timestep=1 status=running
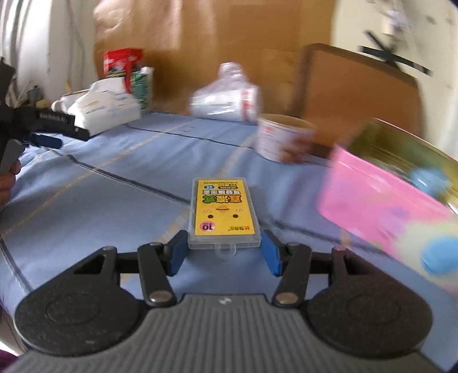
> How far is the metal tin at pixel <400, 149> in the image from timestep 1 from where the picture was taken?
0.32 m
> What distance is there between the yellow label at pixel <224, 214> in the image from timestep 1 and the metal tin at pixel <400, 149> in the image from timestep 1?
0.40 m
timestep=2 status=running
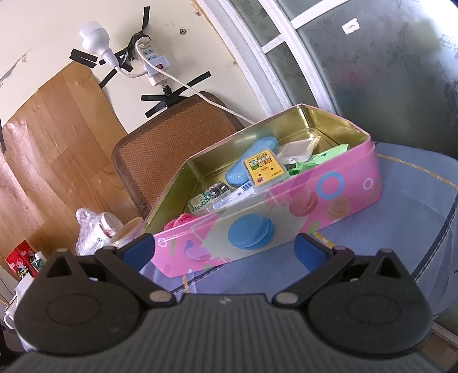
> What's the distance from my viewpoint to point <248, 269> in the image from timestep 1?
0.14 m
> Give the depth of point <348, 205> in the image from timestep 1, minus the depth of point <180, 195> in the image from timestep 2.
-0.25 m
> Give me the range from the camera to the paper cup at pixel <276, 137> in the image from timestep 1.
0.28 m
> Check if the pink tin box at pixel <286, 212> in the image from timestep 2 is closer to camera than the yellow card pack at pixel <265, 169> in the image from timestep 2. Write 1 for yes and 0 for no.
1
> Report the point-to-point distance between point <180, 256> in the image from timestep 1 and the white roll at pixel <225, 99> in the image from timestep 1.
0.41 m
